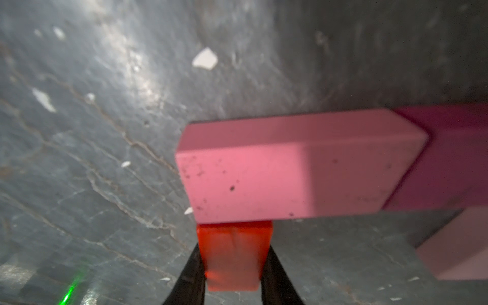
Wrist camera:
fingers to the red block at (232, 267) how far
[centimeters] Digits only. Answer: 1.5
